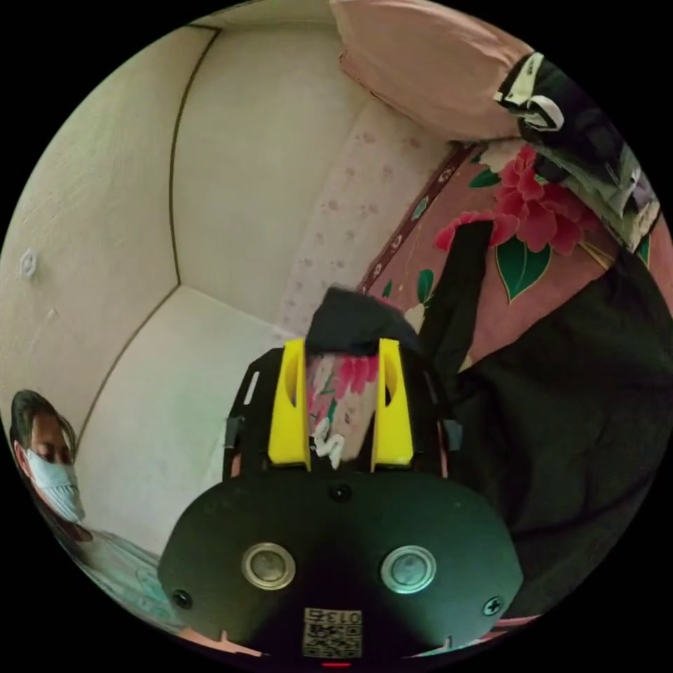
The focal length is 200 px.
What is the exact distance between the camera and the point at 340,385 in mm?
1099

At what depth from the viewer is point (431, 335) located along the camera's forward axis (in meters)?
0.52

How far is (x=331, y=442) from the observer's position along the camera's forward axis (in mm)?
740

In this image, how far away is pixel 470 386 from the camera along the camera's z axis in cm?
33.4

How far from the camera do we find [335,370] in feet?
4.33

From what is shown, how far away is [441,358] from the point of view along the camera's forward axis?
1.445ft

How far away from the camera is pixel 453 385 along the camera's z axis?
373 millimetres

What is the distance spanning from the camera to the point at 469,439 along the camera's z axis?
0.28 m
